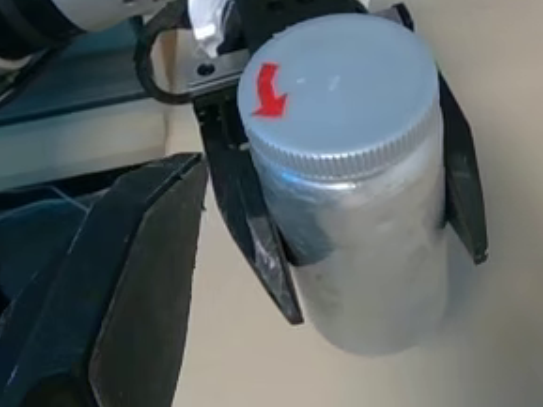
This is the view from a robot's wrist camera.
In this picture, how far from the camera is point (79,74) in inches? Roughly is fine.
59
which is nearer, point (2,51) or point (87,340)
point (87,340)
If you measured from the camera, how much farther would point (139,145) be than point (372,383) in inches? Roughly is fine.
42
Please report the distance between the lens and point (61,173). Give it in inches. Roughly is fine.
55
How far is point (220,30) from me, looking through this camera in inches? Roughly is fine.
10
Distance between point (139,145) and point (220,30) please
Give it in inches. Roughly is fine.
45
